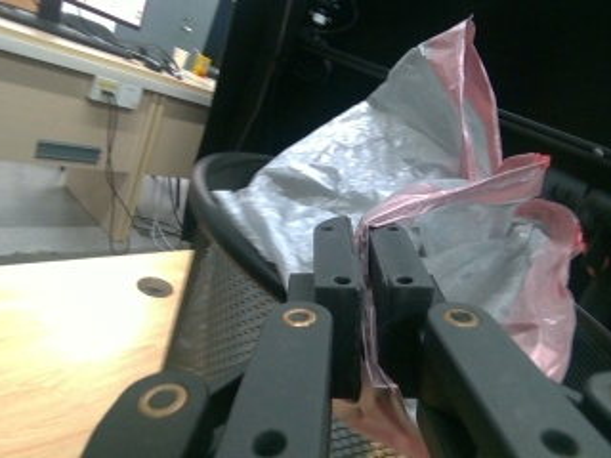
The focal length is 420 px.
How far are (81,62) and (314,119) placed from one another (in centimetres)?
79.5

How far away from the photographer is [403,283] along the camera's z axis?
83 mm

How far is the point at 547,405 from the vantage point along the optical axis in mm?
51

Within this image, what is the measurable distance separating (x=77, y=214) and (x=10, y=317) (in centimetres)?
161.9

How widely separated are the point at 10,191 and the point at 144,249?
2.126 ft

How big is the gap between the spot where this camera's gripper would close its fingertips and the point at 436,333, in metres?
0.05

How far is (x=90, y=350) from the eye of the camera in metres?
0.43

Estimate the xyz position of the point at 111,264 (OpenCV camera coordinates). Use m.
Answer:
(-0.271, 0.049, 0.583)

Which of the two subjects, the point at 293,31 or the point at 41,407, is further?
the point at 293,31

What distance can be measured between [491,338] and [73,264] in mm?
590

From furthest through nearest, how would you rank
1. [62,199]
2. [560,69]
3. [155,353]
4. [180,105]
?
1. [62,199]
2. [180,105]
3. [560,69]
4. [155,353]

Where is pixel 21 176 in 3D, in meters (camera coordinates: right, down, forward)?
(-1.359, -0.252, 2.002)

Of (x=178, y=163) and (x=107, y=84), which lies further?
(x=178, y=163)

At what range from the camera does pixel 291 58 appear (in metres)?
1.50

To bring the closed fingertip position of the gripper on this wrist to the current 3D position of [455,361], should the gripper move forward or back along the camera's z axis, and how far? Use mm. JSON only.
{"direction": "back", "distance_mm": 52}

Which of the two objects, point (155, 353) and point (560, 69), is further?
point (560, 69)

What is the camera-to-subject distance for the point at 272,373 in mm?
60

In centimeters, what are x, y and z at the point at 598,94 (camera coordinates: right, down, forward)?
(70.6, -32.5, 97.6)

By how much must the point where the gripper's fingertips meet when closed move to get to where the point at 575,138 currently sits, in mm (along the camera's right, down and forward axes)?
(645, -228, 874)

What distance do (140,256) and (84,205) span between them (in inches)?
59.79

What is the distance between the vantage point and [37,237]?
1614 mm

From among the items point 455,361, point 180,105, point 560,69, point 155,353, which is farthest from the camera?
point 180,105

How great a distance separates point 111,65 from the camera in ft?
4.69

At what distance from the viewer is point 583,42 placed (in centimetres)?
99.4

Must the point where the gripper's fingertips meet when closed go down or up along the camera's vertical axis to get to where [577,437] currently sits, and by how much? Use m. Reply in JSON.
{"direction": "down", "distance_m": 0.017}

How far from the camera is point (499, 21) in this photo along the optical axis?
1114 millimetres

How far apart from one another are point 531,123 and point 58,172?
219.8 centimetres
